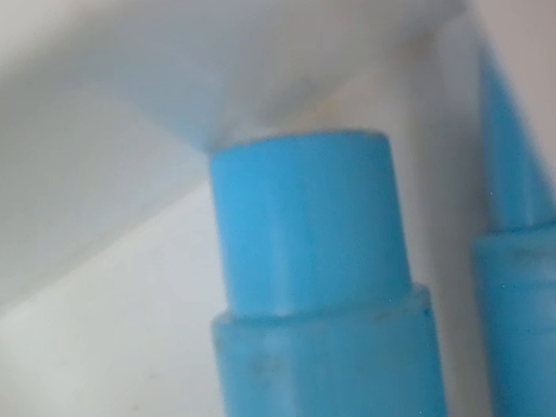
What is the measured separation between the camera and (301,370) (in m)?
0.073

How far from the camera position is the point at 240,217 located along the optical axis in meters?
0.082

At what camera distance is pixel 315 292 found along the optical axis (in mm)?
75

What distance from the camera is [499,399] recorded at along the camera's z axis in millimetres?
92

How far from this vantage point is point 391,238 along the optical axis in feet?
0.267
